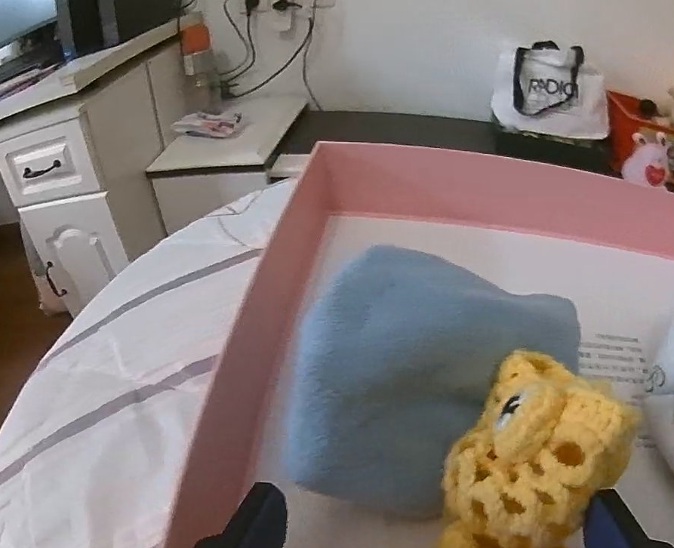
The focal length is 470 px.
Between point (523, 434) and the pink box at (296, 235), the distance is 178 mm.
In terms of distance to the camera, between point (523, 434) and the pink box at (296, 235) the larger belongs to the pink box at (296, 235).
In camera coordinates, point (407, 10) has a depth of 1247 mm.
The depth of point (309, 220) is 301 mm.
